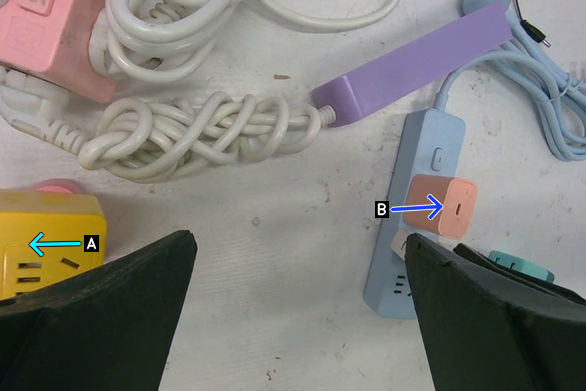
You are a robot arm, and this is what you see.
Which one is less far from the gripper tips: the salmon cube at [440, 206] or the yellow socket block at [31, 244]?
the yellow socket block
